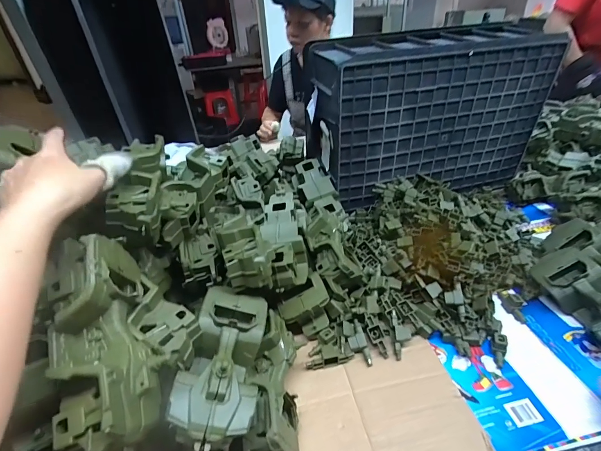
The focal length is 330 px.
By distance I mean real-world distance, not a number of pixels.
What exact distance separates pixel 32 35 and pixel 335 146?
677mm

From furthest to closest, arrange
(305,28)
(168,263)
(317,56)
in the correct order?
(305,28), (317,56), (168,263)

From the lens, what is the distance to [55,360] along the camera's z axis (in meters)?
0.248

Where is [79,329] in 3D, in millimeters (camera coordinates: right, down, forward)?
(-186, 88, 272)

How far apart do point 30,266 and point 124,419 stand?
0.426ft

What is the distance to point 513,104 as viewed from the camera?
706 millimetres

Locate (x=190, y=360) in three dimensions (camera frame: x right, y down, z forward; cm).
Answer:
(-11.4, 14.1, 33.2)

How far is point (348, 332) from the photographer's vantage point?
0.471m

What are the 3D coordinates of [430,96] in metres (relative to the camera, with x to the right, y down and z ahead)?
(0.252, -0.250, 0.640)

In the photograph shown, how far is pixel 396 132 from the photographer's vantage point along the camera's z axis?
0.659 meters

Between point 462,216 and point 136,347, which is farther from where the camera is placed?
point 462,216

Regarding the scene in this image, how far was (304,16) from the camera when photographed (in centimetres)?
116.4

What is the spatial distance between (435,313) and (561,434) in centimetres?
19.0

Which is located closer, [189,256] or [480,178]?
[189,256]

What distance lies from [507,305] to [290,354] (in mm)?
362

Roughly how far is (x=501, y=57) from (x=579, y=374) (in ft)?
1.855

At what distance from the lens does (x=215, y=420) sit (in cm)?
28.5

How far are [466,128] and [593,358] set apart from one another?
1.559ft

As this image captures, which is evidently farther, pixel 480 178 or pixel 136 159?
pixel 480 178

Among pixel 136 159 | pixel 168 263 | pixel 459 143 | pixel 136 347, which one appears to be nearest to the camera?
pixel 136 347

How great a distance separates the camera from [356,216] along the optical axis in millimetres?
722

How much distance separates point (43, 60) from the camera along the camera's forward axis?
28.85 inches

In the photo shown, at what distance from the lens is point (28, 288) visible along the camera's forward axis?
0.747 feet
